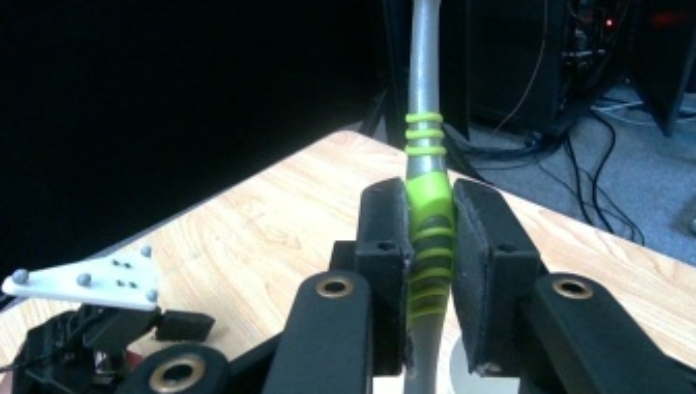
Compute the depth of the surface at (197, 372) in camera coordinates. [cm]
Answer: 5.9 cm.
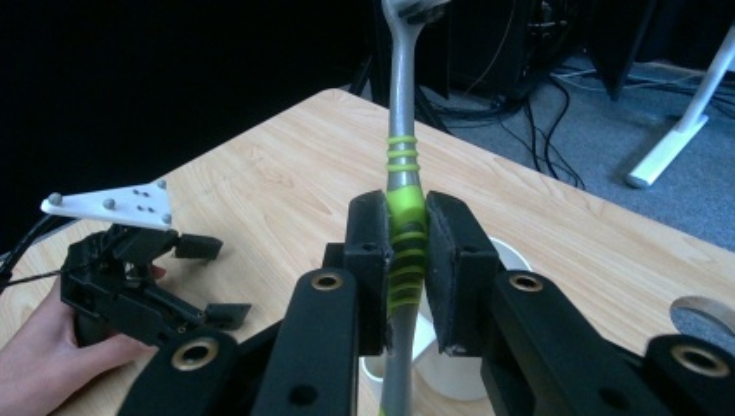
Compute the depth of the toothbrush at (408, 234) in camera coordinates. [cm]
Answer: 9.7 cm.
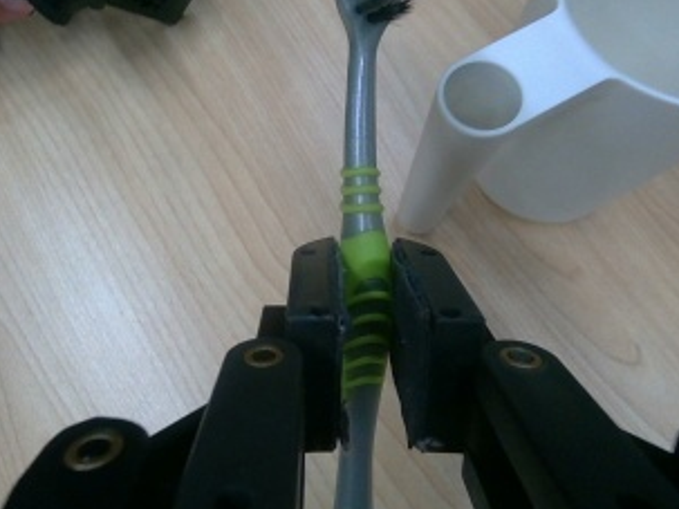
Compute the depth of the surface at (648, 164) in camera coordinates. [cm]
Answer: 15.8 cm.
